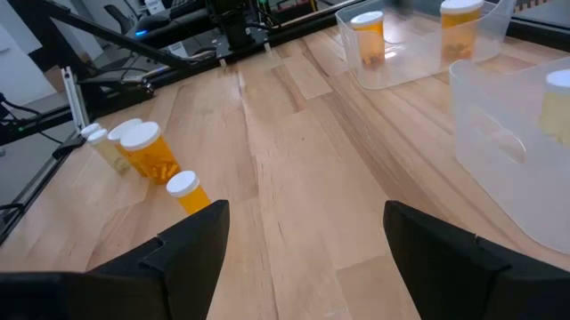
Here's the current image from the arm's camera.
(1) In this image, is the small bottle at (x=98, y=140) less than 92 centimeters from the tips of the fingers? True or false?
Solution: True
(2) Determine whether the round white cap at (x=183, y=183) is within 20 centimeters of the end-effector fingertips. True or false?
Solution: True
